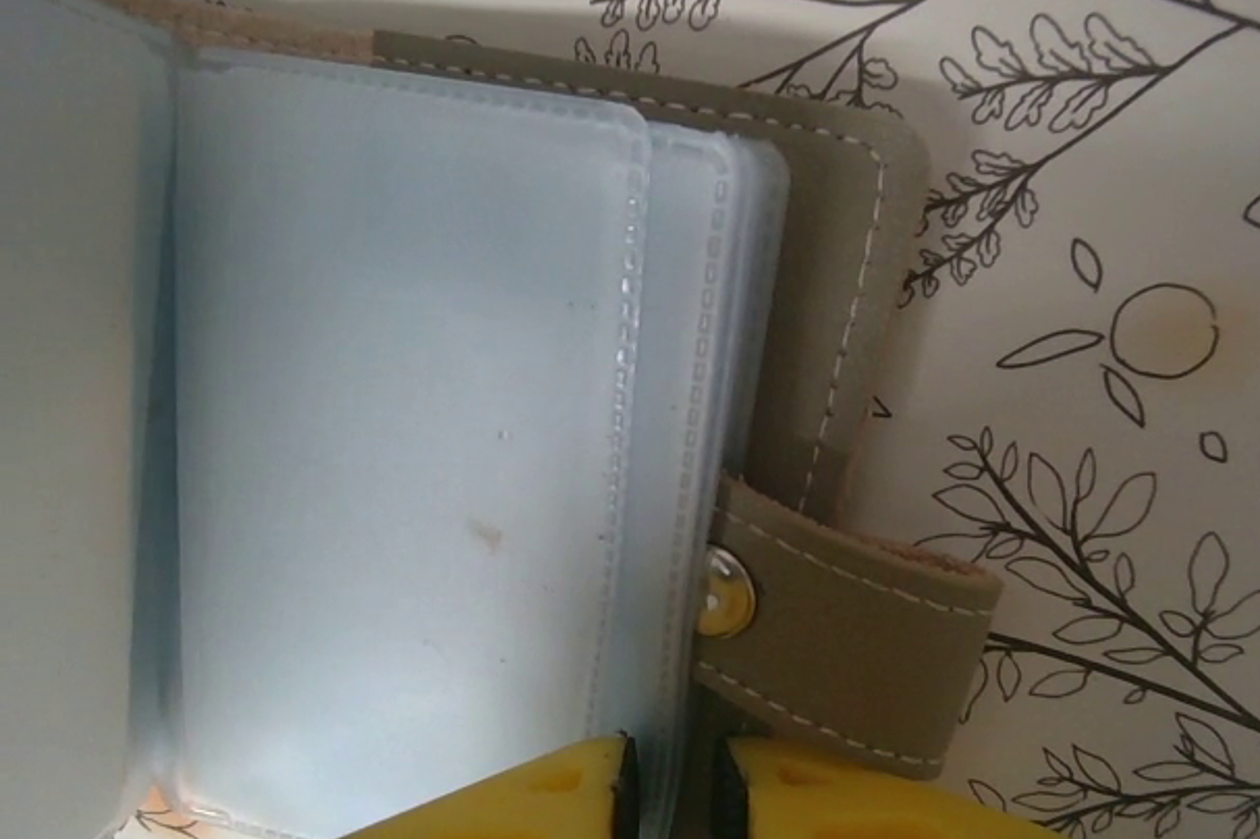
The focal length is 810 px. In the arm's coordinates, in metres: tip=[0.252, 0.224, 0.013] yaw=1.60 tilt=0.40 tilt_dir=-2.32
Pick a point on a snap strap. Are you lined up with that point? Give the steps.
Snap strap: pixel (852, 632)
Going straight down, the gripper lands at: (680, 771)
Offset right in the image: about 0.020 m
Offset up in the image: about 0.021 m
Image right, in the arm's axes = (cos(yaw), sin(yaw)) = (cos(1.60), sin(1.60)) = (-0.029, 1.000)
Image up, in the arm's axes = (-sin(yaw), cos(yaw)) = (-1.000, -0.029)
Move = offset right * image right + offset up * image up = 0.020 * (-0.029, 1.000) + 0.021 * (-1.000, -0.029) = (-0.022, 0.019) m
Goal = tip + move = (0.252, 0.224) + (-0.022, 0.019) = (0.230, 0.243) m
Distance to move = sqrt((-0.022)^2 + 0.019^2) = 0.029 m
Lined up (within 0.02 m)? 0.029 >= 0.02, so no
